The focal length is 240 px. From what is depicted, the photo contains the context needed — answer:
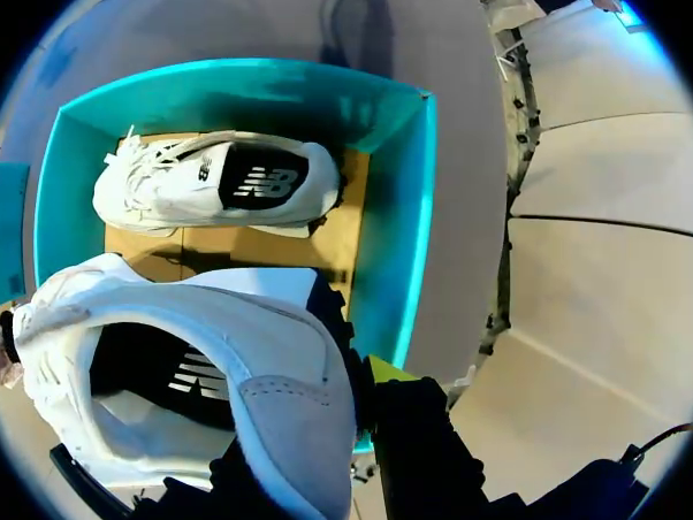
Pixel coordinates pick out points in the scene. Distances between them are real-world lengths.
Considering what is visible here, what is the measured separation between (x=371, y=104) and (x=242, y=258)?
206 mm

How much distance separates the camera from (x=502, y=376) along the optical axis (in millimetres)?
1072

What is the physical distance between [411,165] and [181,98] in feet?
0.68

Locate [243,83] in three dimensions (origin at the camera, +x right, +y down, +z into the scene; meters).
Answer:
(-0.077, -0.133, 0.135)

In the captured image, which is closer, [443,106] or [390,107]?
[390,107]

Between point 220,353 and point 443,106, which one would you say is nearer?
point 220,353

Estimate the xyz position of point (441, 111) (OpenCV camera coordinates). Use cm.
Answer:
(13.7, -21.7, 28.6)

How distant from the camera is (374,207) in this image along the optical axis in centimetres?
23.9

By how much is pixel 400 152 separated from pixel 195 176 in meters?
0.16

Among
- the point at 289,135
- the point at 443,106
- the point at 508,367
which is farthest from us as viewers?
the point at 508,367

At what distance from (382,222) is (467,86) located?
31.3 cm

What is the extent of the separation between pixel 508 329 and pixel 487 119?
4.454 feet

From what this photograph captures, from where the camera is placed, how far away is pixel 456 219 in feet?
1.02

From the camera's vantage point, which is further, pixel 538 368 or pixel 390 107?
pixel 538 368

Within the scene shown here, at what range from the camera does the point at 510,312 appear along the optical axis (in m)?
1.19

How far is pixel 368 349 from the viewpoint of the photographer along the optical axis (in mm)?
210

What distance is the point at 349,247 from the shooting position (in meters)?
0.28

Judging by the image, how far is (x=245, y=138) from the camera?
0.533 feet

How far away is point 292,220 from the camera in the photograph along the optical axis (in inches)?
7.68

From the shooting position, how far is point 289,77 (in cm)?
13.2

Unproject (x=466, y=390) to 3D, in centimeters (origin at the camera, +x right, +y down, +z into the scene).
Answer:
(76.9, 83.3, 125.7)

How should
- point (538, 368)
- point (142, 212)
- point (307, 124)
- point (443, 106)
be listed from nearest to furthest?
point (142, 212) < point (307, 124) < point (443, 106) < point (538, 368)

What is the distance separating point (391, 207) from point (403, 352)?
11.5cm
